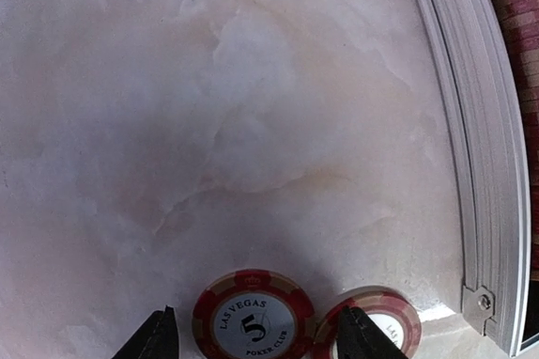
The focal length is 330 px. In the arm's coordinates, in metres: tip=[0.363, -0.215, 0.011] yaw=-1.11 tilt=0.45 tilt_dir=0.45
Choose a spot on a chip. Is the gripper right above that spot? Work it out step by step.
Chip: at (254, 319)
Going straight down, the gripper lands at: (256, 323)
Offset right in the image ≈ 0.000 m
Offset up in the image ≈ 0.001 m
Image right, in the arm's axes = (cos(yaw), sin(yaw)) = (cos(-1.11), sin(-1.11)) = (0.445, -0.896)
Image up, in the arm's axes = (-sin(yaw), cos(yaw)) = (0.896, 0.445)
Move = offset right × image right + offset up × image up = 0.000 × (0.445, -0.896) + 0.001 × (0.896, 0.445) = (0.001, 0.000) m
Target = tip + move = (0.363, -0.215) + (0.001, 0.000) = (0.364, -0.215) m
Distance to move = √(0.001² + 0.000²) = 0.001 m
Lined up (within 0.02 m)? 0.001 < 0.02, so yes
